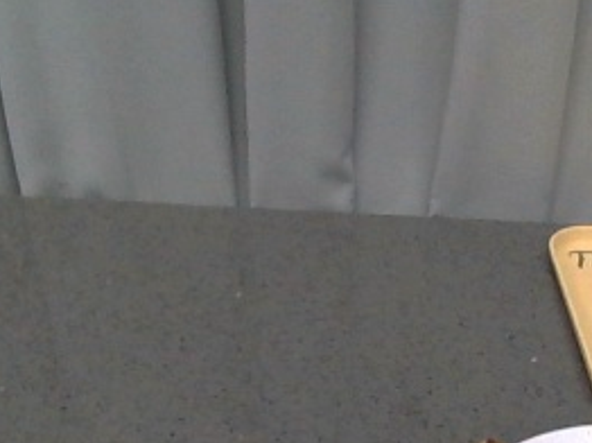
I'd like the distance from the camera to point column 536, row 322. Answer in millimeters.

~595 millimeters.

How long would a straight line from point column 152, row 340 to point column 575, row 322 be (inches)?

~10.7 inches.

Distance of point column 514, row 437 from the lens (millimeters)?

~487 millimeters.

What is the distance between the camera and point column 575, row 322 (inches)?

~22.4 inches.

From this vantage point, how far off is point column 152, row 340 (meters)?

~0.582 meters.

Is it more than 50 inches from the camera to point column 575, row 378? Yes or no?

No.

